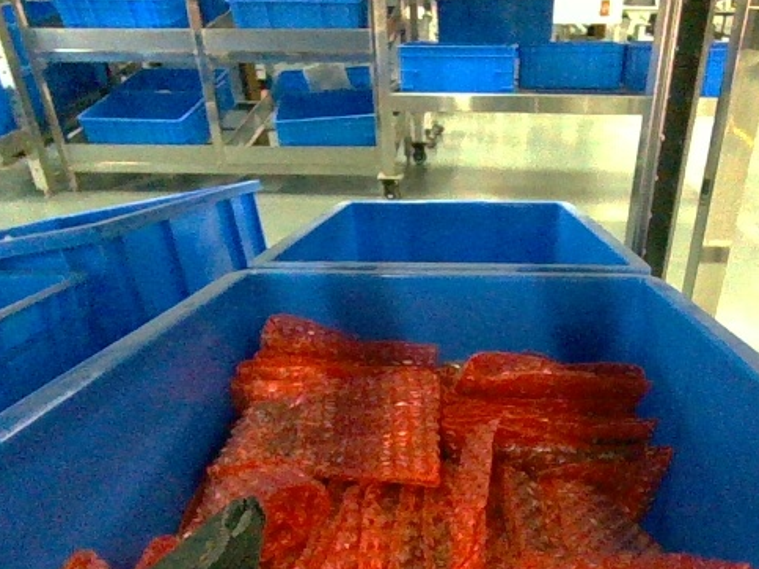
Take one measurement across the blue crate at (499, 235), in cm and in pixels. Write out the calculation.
Real size ≈ 35.4 cm
Edge pixels: (299, 232), (614, 237)
Size in pixels = √((614 − 299)² + (237 − 232)²) = 315 px
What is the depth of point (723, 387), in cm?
35.0
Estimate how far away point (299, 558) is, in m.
0.301
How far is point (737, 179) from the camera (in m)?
0.761
